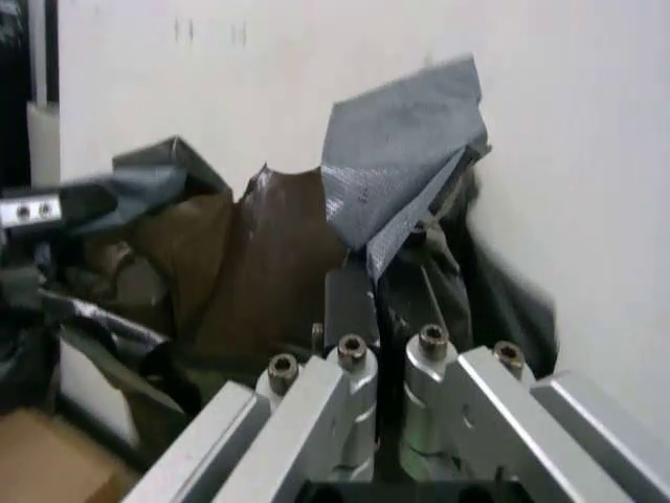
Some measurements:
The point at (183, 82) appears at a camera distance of 55.8 cm.
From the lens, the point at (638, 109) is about 33.9 cm away.
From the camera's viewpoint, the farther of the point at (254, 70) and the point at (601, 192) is the point at (254, 70).
